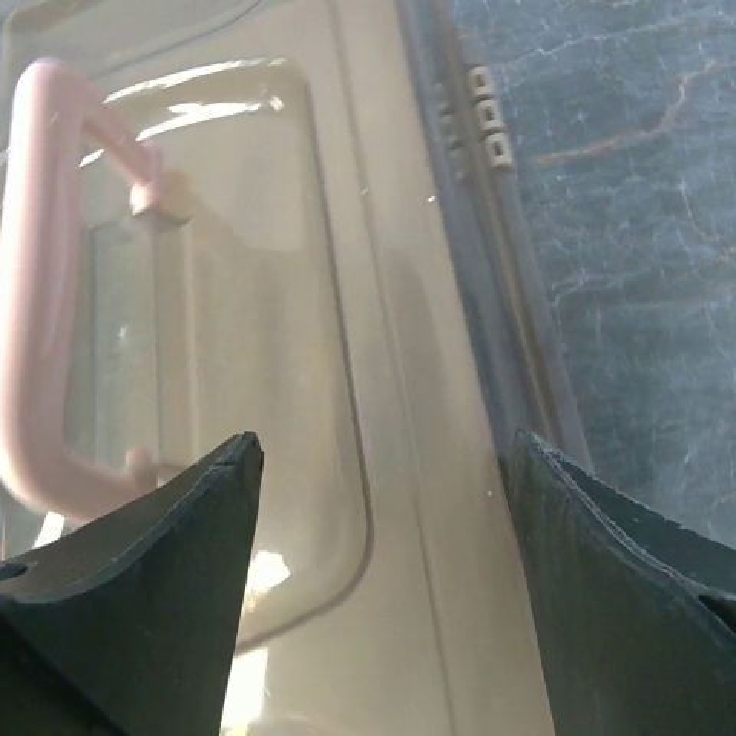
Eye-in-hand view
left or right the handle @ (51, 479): Left.
